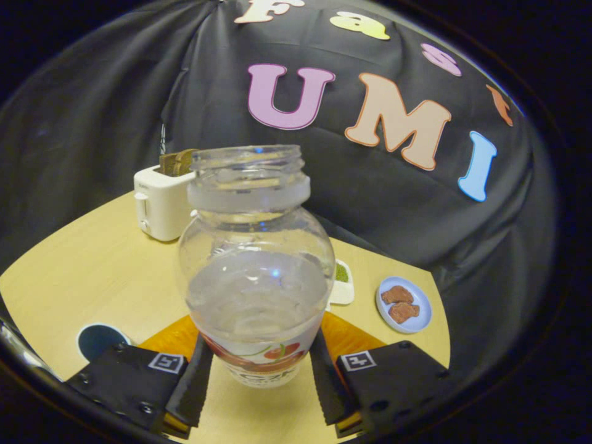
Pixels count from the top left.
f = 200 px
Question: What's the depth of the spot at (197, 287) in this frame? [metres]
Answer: 0.064 metres

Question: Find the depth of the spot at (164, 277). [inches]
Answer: 12.2 inches

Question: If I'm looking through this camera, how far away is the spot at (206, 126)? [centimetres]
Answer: 66.8 centimetres

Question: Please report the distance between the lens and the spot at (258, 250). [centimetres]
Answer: 6.8 centimetres

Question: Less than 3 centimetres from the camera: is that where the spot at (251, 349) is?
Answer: no

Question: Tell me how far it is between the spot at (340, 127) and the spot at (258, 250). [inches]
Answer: 24.8 inches

